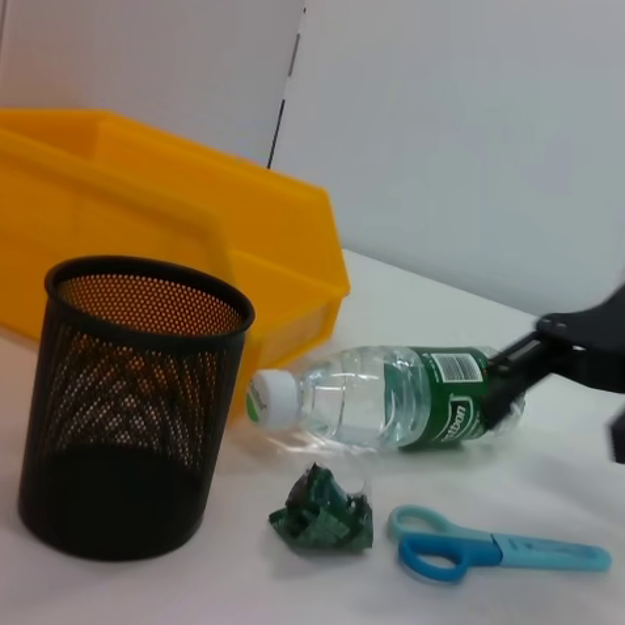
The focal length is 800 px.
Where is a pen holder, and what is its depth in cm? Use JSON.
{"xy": [130, 402], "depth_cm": 30.8}
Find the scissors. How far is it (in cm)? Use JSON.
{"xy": [494, 553], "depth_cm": 39.6}
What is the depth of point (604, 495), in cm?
50.4
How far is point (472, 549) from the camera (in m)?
0.393
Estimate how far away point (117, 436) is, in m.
0.313
